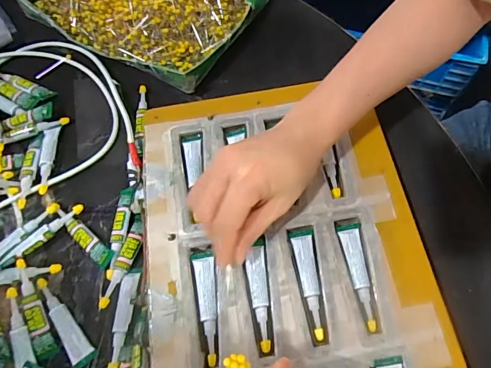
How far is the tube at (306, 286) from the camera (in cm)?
33.6
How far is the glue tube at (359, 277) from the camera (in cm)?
33.8
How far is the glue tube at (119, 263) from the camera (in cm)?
37.1
